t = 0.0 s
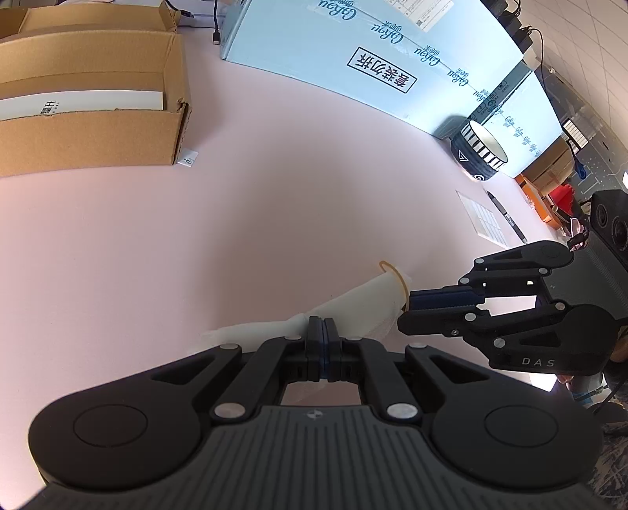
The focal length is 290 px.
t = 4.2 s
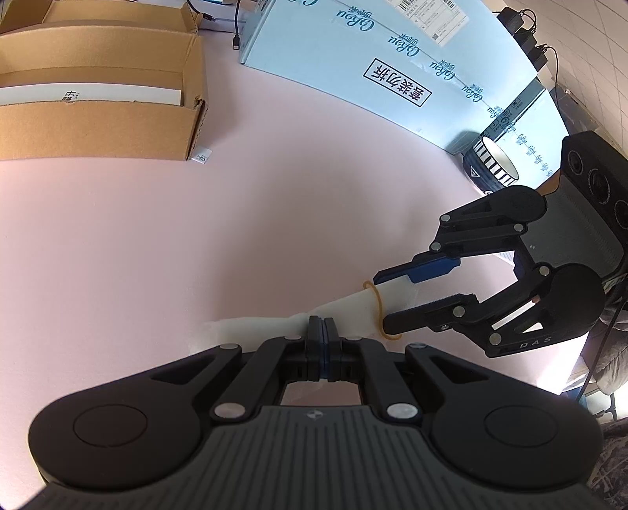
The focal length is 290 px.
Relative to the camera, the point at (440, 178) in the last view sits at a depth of 16.8 in.
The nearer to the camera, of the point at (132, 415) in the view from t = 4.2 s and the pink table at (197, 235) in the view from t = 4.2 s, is the point at (132, 415) in the view from t = 4.2 s.
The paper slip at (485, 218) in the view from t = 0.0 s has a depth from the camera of 17.1 in.
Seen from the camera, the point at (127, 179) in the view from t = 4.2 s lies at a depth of 6.3 in.
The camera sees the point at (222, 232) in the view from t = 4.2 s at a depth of 7.0 in.
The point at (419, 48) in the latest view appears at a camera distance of 13.5 in.
